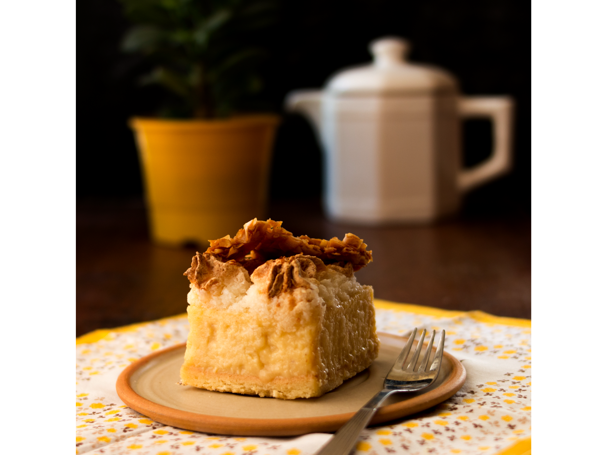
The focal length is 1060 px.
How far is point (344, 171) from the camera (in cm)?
97.2
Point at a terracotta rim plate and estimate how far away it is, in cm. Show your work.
Pixel: (273, 413)
Edge pixels: (120, 398), (463, 384)
Size in the image = √((463 − 120)² + (398 − 384)²) = 343 px
Physical size ≈ 16.7 cm
Distance from the camera = focal length × physical size / size in the image = 1060 × 16.7 / 343 = 51.6 cm
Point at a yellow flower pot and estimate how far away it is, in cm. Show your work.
Pixel: (203, 175)
Edge pixels: (147, 207), (278, 120)
Size in the image = √((278 − 147)² + (207 − 120)²) = 157 px
Physical size ≈ 12.9 cm
Distance from the camera = focal length × physical size / size in the image = 1060 × 12.9 / 157 = 87.1 cm
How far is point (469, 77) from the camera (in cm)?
110.7
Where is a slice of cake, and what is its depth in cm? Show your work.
Pixel: (277, 313)
Edge pixels: (190, 327), (372, 298)
Size in the image = √((372 − 190)² + (327 − 298)²) = 184 px
Physical size ≈ 9.2 cm
Distance from the camera = focal length × physical size / size in the image = 1060 × 9.2 / 184 = 53.0 cm
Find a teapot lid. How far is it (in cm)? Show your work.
Pixel: (392, 73)
Edge pixels: (329, 79), (455, 79)
Size in the image = 455 − 329 = 126 px
Physical size ≈ 11.3 cm
Distance from the camera = focal length × physical size / size in the image = 1060 × 11.3 / 126 = 95.1 cm
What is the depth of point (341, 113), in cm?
96.1
